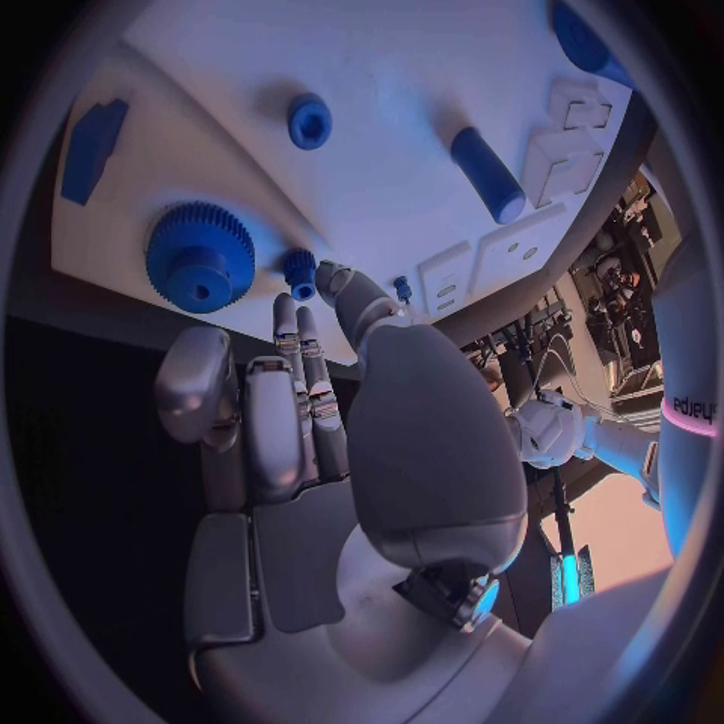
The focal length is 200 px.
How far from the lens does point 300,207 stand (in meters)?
0.085

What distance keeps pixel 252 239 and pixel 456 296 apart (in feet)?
0.757

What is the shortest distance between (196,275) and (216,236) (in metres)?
0.018

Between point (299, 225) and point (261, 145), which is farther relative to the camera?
point (299, 225)

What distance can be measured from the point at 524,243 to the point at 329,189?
21.4 cm

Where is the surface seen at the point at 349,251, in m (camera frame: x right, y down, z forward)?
(-0.005, -0.058, 0.126)

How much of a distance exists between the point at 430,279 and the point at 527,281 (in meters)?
0.268

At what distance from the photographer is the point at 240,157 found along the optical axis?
0.059 meters

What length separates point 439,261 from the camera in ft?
0.538

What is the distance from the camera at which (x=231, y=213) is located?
0.079m

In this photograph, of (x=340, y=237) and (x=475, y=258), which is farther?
(x=475, y=258)

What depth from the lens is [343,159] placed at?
0.070 m

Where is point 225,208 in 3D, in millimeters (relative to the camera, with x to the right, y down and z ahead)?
(-63, -59, 75)

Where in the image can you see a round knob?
(308, 122)

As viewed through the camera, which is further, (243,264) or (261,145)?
(243,264)

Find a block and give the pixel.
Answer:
(95, 150)

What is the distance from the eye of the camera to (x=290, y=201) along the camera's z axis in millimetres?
87

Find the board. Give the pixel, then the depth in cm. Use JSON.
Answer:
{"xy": [392, 183], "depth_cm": 8.9}

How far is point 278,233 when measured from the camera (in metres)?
0.100

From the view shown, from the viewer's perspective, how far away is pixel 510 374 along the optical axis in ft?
3.809

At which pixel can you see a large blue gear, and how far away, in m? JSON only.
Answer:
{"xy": [199, 255], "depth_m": 0.073}

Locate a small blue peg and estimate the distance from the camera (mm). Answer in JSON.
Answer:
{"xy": [404, 287], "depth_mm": 178}
